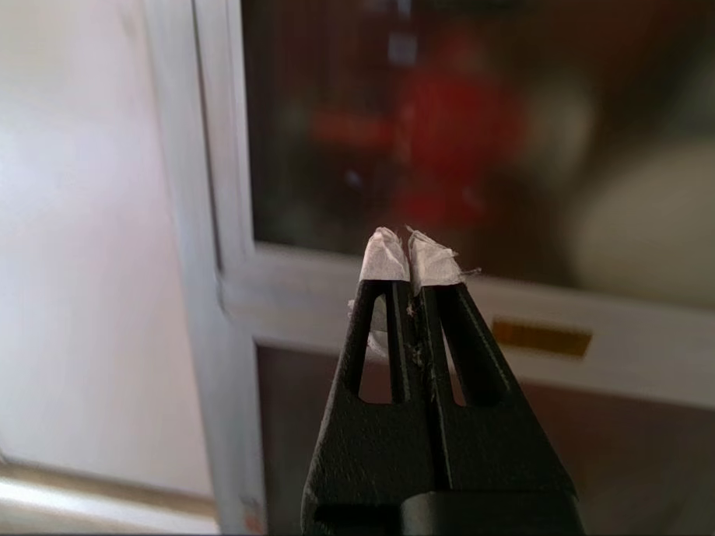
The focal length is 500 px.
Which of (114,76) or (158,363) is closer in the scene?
(114,76)

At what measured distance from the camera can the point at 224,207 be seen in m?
0.45

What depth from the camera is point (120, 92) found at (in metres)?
0.64

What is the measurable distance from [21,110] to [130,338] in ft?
1.29

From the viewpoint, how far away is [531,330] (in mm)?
460

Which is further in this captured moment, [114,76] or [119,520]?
[119,520]

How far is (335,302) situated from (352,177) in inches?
4.95

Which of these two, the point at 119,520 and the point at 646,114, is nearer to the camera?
the point at 646,114

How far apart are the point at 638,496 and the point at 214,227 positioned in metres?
0.55

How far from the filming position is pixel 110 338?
2.888ft

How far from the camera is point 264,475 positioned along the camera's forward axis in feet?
2.12

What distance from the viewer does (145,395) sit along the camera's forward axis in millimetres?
953

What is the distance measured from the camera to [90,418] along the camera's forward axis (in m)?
1.02

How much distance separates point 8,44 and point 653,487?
0.93 m

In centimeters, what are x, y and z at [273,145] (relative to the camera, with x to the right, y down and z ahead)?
(-6.8, -9.9, 41.1)

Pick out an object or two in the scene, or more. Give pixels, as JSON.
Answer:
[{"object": "smaller dark panel", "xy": [565, 446]}, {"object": "red valve", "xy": [456, 134]}]

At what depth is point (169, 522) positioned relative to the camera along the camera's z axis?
1132 mm

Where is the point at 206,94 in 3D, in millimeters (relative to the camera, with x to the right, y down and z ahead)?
(-118, -135, 393)
